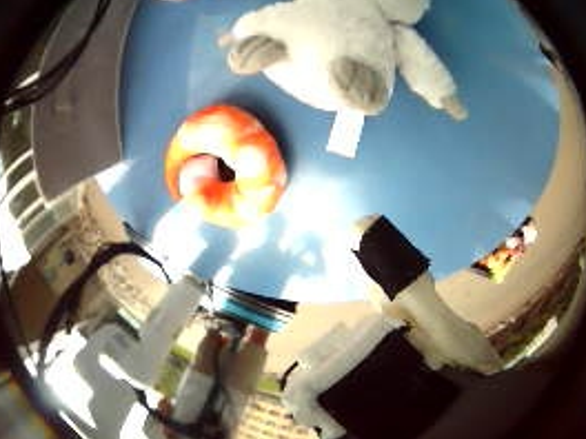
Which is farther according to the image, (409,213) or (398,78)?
(409,213)

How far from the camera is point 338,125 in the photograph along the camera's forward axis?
0.10 meters

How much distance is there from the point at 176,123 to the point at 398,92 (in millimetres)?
218

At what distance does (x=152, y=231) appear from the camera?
0.28m

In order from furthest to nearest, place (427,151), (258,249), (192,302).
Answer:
1. (192,302)
2. (258,249)
3. (427,151)

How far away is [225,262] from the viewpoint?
25.7 centimetres

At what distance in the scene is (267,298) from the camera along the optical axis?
1.304 feet

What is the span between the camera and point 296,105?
11.9cm

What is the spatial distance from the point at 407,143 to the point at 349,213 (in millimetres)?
84

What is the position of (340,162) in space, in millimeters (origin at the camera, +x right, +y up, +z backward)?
(41, 48, -138)

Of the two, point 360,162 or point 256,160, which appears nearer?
point 256,160

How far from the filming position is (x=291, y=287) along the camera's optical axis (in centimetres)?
25.1

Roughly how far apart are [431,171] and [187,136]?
21.1 centimetres

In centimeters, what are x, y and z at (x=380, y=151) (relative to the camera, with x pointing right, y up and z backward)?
(7.3, 5.5, -12.5)

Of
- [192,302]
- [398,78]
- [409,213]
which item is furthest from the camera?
[192,302]

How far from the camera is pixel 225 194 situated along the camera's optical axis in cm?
14.1

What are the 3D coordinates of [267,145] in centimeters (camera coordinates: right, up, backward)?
(-1.8, 5.3, -11.3)

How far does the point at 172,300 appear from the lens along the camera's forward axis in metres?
0.34

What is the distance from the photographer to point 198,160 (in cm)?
14.0

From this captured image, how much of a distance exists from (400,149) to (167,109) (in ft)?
0.79

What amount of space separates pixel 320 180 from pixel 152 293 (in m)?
4.70
